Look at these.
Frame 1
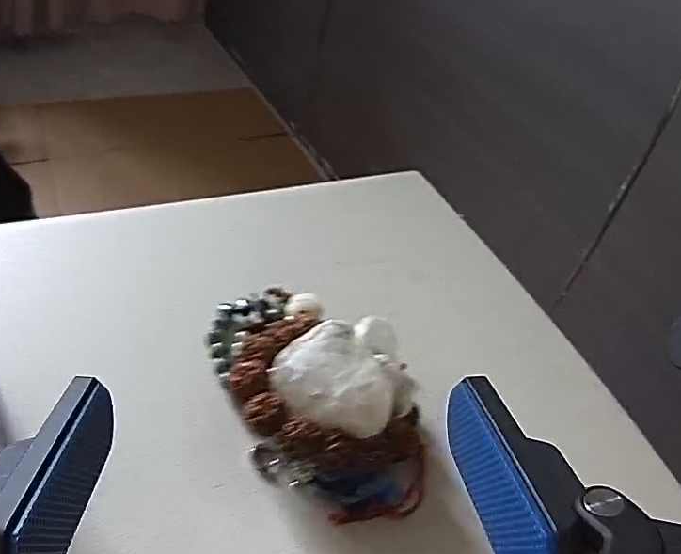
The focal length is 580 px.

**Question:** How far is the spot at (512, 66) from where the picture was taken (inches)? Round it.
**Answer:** 29 inches

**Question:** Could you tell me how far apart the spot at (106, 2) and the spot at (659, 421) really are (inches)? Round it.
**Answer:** 63 inches

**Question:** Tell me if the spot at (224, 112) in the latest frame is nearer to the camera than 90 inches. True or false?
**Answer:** True

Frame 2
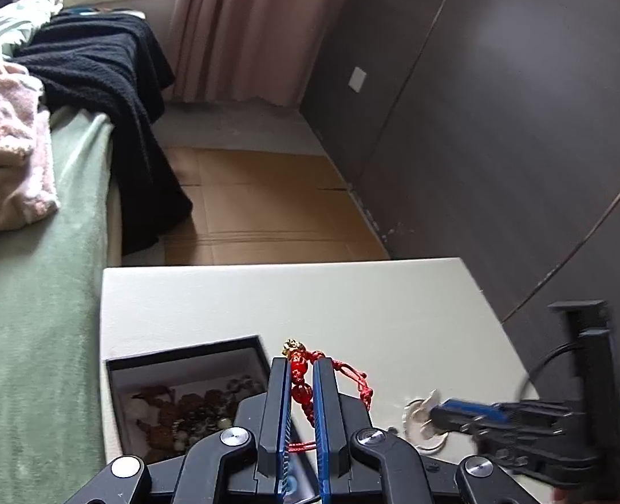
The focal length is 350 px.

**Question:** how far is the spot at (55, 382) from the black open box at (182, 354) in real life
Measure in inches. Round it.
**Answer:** 5 inches

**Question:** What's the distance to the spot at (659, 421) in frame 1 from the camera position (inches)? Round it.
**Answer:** 25 inches

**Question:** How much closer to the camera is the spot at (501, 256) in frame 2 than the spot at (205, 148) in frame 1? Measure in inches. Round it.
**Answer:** 18 inches

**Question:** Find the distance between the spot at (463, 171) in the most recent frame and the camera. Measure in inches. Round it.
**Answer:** 33 inches

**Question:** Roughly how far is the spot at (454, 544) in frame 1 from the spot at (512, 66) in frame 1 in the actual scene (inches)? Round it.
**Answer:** 27 inches

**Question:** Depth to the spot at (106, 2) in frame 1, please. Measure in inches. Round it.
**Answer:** 54 inches

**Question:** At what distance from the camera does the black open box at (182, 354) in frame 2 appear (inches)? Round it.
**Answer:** 8 inches

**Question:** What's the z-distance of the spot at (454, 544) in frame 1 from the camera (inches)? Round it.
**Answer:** 9 inches

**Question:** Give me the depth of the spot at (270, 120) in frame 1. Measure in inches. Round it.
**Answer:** 52 inches

